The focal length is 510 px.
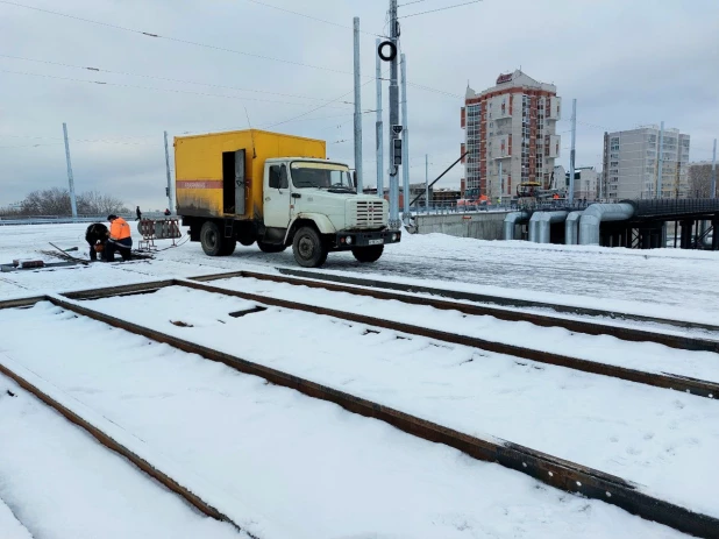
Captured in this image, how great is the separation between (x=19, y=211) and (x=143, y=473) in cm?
7670

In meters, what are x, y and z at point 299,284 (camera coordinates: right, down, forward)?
(-1.10, 0.28, 9.30)

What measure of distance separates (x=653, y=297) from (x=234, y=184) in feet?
32.9

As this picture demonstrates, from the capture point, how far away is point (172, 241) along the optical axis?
64.9ft

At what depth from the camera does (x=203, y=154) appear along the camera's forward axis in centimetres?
1408

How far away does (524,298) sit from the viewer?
7391 millimetres

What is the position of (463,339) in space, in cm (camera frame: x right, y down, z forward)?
(108, 72, 527)

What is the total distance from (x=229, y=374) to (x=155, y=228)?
1752 cm

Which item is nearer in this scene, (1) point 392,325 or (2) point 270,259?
(1) point 392,325

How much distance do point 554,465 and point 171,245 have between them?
59.7 feet

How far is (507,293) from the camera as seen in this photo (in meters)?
7.96

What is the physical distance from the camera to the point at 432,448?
3.18m

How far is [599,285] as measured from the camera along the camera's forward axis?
923 centimetres

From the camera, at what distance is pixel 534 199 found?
169 feet

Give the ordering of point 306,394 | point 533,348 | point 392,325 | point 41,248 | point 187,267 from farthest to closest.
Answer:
point 41,248
point 187,267
point 392,325
point 533,348
point 306,394

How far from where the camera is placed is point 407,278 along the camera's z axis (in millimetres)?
10172

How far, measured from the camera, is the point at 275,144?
13.2 meters

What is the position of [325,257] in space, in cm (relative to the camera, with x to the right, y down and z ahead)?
(-81, -27, 1200)

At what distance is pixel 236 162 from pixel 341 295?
613 centimetres

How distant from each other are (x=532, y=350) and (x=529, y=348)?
46 millimetres

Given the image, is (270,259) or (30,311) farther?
(270,259)

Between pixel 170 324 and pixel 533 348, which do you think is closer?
pixel 533 348

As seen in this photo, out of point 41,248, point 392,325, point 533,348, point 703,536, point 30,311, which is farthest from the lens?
point 41,248
